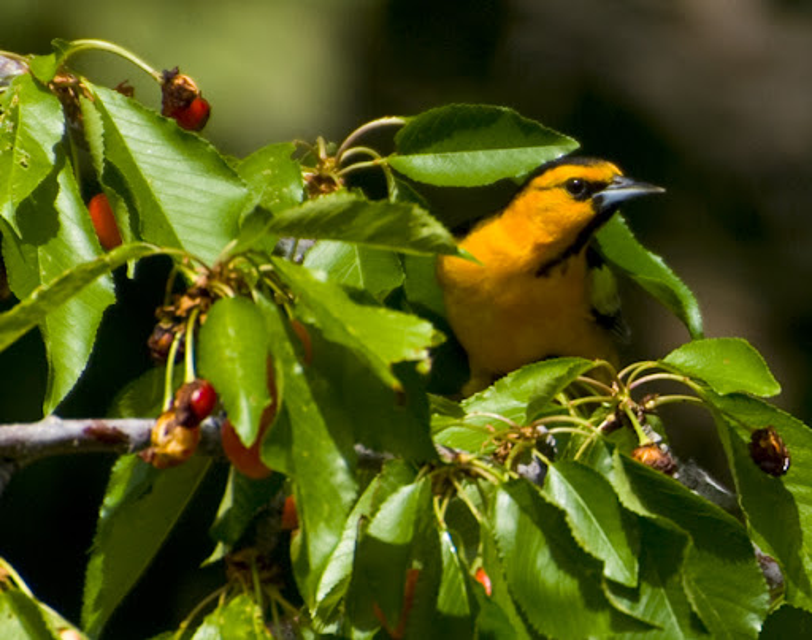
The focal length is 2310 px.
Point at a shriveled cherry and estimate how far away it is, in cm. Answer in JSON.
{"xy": [184, 100], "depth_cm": 69.4}
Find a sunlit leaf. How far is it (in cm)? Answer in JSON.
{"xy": [365, 224], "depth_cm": 54.9}
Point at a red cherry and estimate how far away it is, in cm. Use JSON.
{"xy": [103, 222], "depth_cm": 68.5}
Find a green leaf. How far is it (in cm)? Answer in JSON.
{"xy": [308, 452], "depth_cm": 54.5}
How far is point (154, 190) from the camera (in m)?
0.650
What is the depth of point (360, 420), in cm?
56.1
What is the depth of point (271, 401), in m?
0.552
